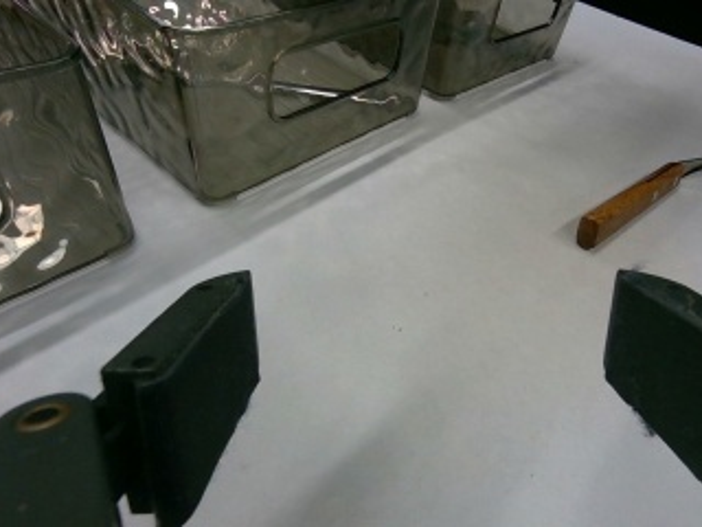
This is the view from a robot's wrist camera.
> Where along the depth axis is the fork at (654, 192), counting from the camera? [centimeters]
23.5 centimeters
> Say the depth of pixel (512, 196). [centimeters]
24.2 centimeters
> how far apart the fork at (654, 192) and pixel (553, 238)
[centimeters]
6.7 centimeters
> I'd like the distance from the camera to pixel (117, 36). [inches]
7.7 inches
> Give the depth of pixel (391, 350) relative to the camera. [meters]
0.173 meters
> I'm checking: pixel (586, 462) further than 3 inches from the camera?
yep
